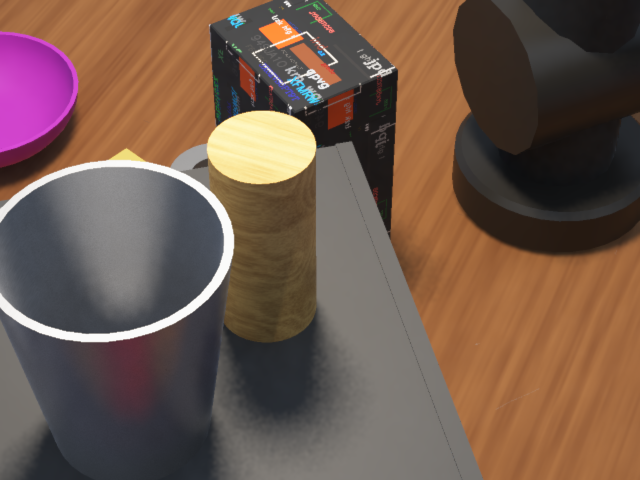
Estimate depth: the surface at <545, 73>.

Approximately 850 mm.

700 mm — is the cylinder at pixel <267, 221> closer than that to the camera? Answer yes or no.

Yes.

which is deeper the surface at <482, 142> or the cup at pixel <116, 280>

The surface at <482, 142>.

